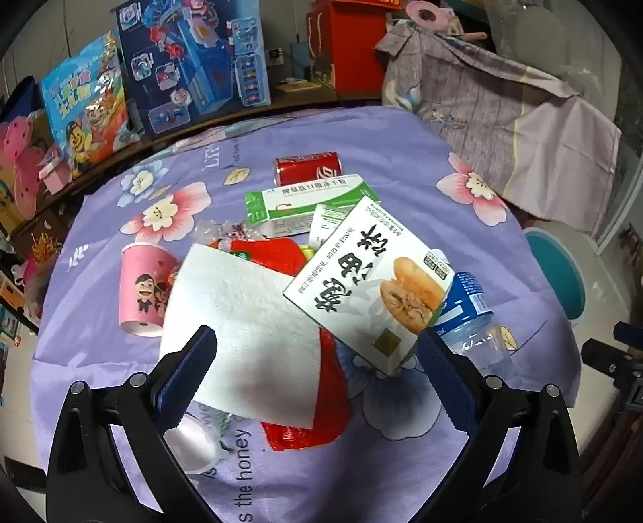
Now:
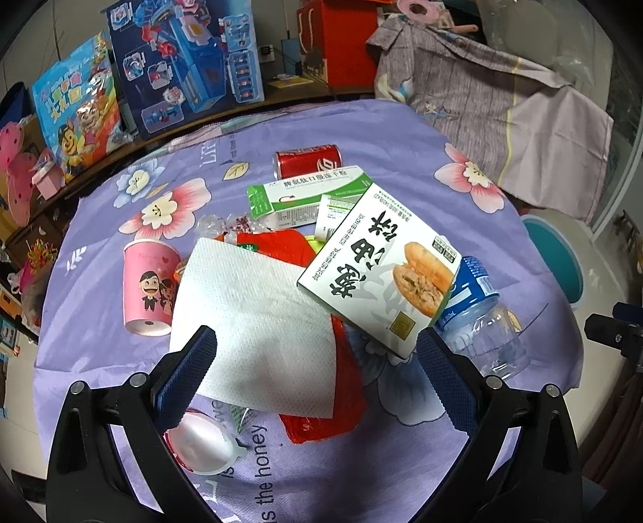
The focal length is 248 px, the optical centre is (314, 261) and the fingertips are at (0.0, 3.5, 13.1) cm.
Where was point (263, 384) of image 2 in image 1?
[248, 391]
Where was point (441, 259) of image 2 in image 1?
[432, 275]
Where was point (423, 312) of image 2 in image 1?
[410, 330]
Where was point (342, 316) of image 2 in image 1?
[326, 329]
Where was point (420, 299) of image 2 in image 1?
[408, 316]
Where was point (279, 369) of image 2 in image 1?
[264, 377]
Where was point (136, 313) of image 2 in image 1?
[131, 314]
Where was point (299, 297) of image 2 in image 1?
[289, 307]
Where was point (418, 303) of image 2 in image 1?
[405, 320]
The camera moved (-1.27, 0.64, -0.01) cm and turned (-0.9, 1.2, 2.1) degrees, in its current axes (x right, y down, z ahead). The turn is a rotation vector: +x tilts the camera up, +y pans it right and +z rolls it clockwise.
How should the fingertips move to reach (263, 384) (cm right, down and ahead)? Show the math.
Same point in image 1: (248, 391)
Lens distortion: too large to triangulate
Depth by eye ≈ 15.2 cm
Right of the camera ≈ -3.5 cm
Down from the camera ≈ 8.4 cm
Offset = (right, down, depth) − fingertips = (-3.5, 8.4, 15.2) − (0.0, 3.5, 13.1) = (-3.5, 4.9, 2.1) cm
Is that point where the fingertips would close? no
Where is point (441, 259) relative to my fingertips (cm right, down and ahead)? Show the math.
Same point in image 1: (432, 275)
Lens distortion: too large to triangulate
Depth by eye ≈ 17.3 cm
Right of the camera ≈ 9.8 cm
Down from the camera ≈ -0.2 cm
Offset = (right, down, depth) − fingertips = (9.8, -0.2, 17.3) − (0.0, 3.5, 13.1) = (9.8, -3.7, 4.2) cm
Is that point where the fingertips would close? no
